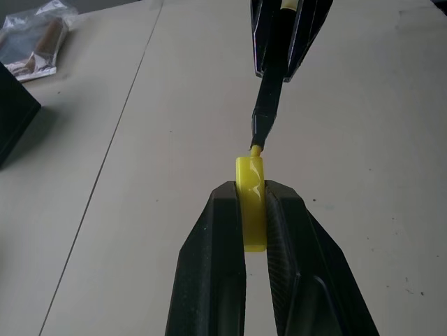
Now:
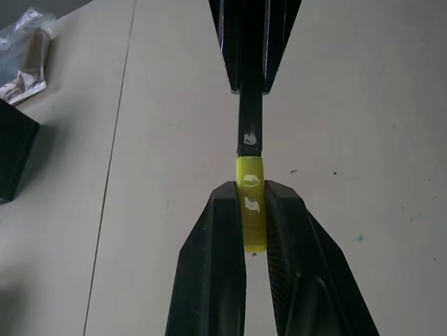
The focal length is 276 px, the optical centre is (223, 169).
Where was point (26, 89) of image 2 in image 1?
[35, 71]
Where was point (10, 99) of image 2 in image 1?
[16, 76]
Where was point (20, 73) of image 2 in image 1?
[33, 54]
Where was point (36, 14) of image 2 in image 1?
[61, 5]
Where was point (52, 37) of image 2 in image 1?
[70, 29]
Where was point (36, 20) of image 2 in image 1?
[59, 11]
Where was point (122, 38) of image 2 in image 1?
[139, 44]
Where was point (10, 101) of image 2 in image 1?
[17, 78]
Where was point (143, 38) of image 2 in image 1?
[160, 47]
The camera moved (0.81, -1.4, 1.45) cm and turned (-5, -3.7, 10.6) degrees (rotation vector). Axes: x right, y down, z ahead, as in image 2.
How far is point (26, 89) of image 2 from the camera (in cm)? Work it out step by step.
Match in image 1: (35, 71)
Lens distortion: too large to triangulate
Depth by eye ~ 38.2 cm
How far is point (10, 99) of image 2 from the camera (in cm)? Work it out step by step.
Match in image 1: (16, 76)
Lens distortion: too large to triangulate
Depth by eye ~ 38.2 cm
